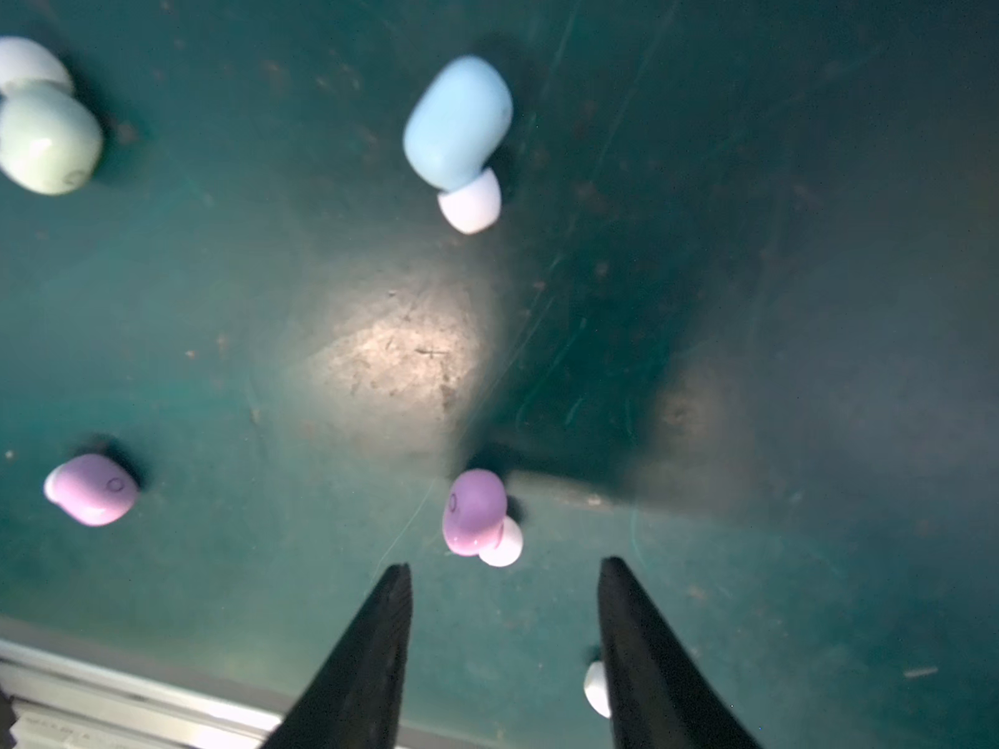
whats the distance to the purple earbud located at (482, 532) from the gripper fingers Approximately 1.5 cm.
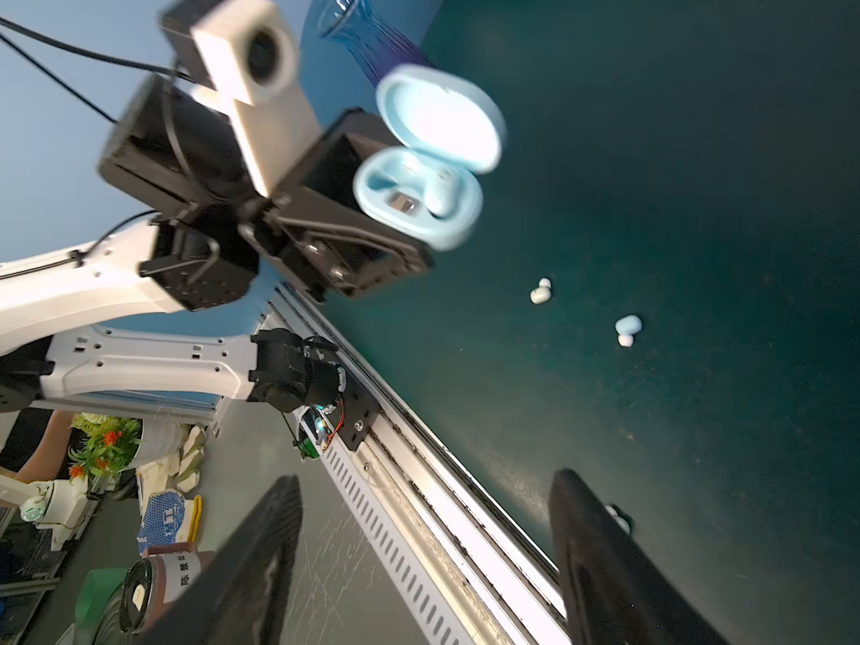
whats the distance to the earbud located at (442, 190) from the gripper fingers Approximately 10.1 cm.
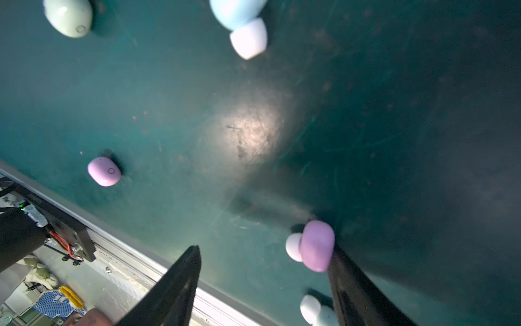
whats the distance to the purple earbud located at (104, 171) from the gripper fingers Approximately 12.9 cm.
